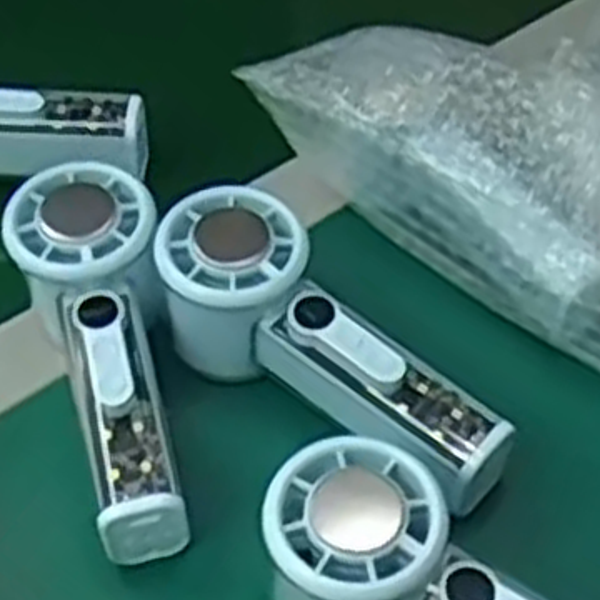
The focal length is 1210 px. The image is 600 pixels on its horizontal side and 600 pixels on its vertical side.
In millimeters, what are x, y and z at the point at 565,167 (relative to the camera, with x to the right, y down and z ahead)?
(104, -52, 467)

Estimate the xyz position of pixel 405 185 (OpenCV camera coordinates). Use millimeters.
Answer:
(44, -47, 499)

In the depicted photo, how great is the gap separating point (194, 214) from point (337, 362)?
3.22 inches

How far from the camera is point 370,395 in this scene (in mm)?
436

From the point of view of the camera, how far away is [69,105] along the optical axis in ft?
1.83

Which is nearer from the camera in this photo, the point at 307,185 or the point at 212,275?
the point at 212,275

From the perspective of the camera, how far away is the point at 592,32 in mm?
575

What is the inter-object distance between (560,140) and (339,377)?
13.0 centimetres

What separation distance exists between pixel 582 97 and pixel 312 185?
0.13 metres

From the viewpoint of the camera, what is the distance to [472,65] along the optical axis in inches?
19.55

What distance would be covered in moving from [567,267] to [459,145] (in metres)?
0.07

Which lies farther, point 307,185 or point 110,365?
point 307,185

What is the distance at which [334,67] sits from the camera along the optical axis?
515mm

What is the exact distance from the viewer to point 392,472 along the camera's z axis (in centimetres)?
39.0

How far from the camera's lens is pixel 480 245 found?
1.596 ft

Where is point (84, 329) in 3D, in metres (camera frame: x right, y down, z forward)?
(-0.079, 0.011, 0.446)

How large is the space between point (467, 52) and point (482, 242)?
0.266 feet

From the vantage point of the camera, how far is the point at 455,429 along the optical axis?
16.90 inches

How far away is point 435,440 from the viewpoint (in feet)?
1.38

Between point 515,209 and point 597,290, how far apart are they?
46 mm
